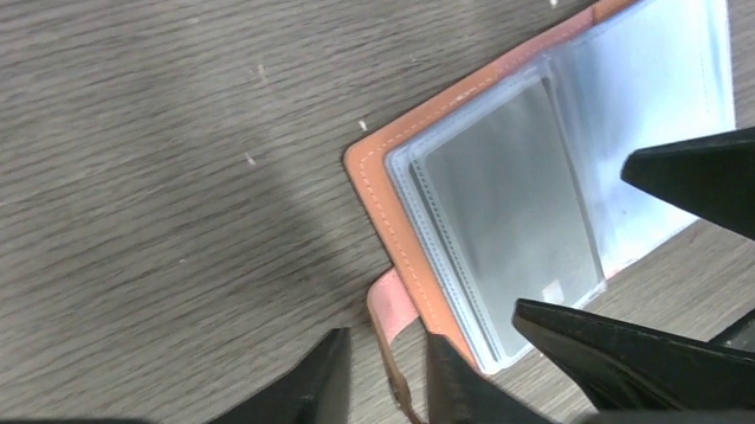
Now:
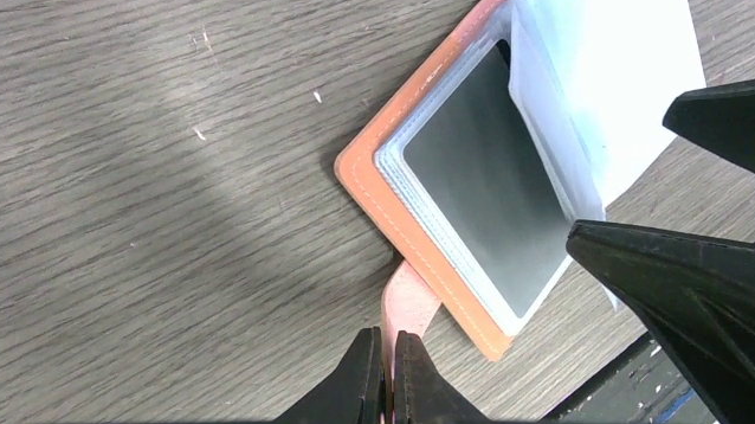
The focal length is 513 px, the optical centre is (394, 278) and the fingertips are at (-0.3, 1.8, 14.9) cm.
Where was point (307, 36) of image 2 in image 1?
[356, 67]
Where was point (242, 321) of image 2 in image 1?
[279, 336]
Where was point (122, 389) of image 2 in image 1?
[165, 395]
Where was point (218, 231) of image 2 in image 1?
[262, 250]
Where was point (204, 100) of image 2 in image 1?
[256, 127]
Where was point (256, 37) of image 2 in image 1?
[308, 68]
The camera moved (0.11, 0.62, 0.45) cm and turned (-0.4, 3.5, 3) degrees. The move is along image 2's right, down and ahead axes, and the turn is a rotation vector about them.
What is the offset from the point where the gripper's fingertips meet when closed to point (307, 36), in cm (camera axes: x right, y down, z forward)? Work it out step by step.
Match in image 1: (356, 67)
Lens distortion: small
Without the rotation = (356, 67) rotated by (0.4, -3.5, -3) degrees = (313, 64)
Shift in y = 64 - 36 = 28 px
Pixels from centre = 64 - 278 = -214 px
Depth = (focal length × move down - pixels from centre × move ahead) / shift = (513 × 0.62 - (-214) × 0.45) / 28 = (318.06 - (-96.3)) / 28 = 414.36 / 28 = 14.8 cm
Right of the camera = (x - centre x) × depth / focal length = (307 - 394) × 14.8 / 513 = -2.5 cm
Down from the camera = (y - centre y) × depth / focal length = (36 - 278) × 14.8 / 513 = -7.0 cm
From the fingertips = (right, down, depth) - fingertips = (-2.5, -7.0, 14.8) - (-0.3, 1.8, 14.9) = (-2.2, -8.8, -0.1) cm
Between the fingers? no
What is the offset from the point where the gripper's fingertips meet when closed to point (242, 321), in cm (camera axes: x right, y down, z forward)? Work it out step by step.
Match in image 1: (279, 336)
Lens distortion: small
Without the rotation = (279, 336) rotated by (0.4, -3.5, -3) degrees = (249, 340)
Shift in y = 340 - 321 = 19 px
Pixels from centre = 340 - 278 = 62 px
Depth = (focal length × move down - pixels from centre × move ahead) / shift = (513 × 0.62 - 62 × 0.45) / 19 = (318.06 - 27.9) / 19 = 290.16 / 19 = 15.3 cm
Right of the camera = (x - centre x) × depth / focal length = (242 - 394) × 15.3 / 513 = -4.5 cm
Down from the camera = (y - centre y) × depth / focal length = (321 - 278) × 15.3 / 513 = 1.3 cm
From the fingertips = (right, down, depth) - fingertips = (-4.5, 1.3, 15.3) - (-0.3, 1.8, 14.9) = (-4.2, -0.5, 0.4) cm
Between the fingers? maybe
